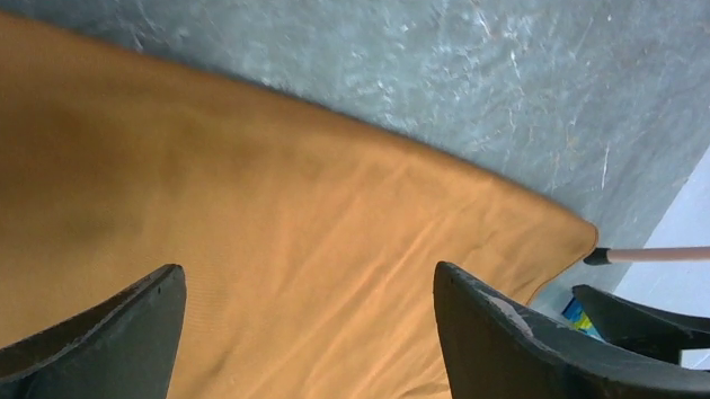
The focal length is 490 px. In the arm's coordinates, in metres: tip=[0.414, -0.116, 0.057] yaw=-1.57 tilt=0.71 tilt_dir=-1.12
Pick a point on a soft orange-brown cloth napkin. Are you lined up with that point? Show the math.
Soft orange-brown cloth napkin: pixel (100, 163)
Spot straight below the gripper: (231, 206)
Gap right in the image ≈ -0.041 m
Gap up in the image ≈ 0.033 m
Image right, in the arm's axes = (cos(yaw), sin(yaw)) = (cos(-1.57), sin(-1.57)) = (0.001, -1.000)
Image up, in the arm's axes = (-sin(yaw), cos(yaw)) = (1.000, 0.001)
Move = gap right × image right + gap up × image up = -0.041 × (0.001, -1.000) + 0.033 × (1.000, 0.001) = (0.033, 0.041) m
Target = tip + move = (0.414, -0.116) + (0.033, 0.041) = (0.447, -0.075) m
Length of the move = √(0.033² + 0.041²) = 0.053 m
Lined up (within 0.02 m)? 0.053 ≥ 0.02, so no
